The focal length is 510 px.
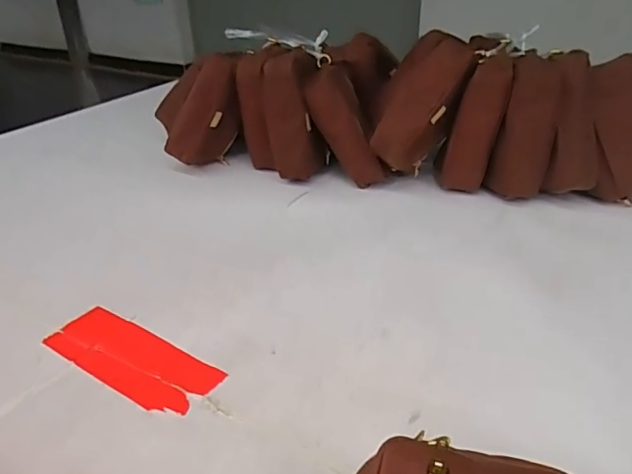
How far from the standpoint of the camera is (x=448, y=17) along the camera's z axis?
2416mm

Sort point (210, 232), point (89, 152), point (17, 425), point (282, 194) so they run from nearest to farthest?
1. point (17, 425)
2. point (210, 232)
3. point (282, 194)
4. point (89, 152)

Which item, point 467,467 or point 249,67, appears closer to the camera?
point 467,467

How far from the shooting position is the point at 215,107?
85.2 cm

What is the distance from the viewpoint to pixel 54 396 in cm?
45.3

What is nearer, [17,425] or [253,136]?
[17,425]

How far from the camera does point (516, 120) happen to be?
731 millimetres

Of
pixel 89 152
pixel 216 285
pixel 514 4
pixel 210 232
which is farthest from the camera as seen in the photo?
pixel 514 4

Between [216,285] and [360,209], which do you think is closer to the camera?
[216,285]

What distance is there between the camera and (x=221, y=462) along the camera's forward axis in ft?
1.291

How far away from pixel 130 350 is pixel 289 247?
0.796 feet

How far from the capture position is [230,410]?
44.3 centimetres

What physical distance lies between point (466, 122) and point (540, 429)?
47.7 cm

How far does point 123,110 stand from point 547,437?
1305mm

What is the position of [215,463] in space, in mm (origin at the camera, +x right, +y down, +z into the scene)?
(-77, 174, 392)

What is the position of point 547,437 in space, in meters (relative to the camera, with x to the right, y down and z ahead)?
(0.183, 0.159, 0.403)

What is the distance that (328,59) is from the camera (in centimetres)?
86.8

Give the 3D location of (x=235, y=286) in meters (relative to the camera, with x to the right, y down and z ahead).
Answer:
(-0.095, 0.059, 0.602)

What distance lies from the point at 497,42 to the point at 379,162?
0.310 metres

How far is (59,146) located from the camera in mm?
1277

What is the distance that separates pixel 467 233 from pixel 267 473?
16.59 inches

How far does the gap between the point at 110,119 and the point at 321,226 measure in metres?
0.905

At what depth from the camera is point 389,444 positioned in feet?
0.897
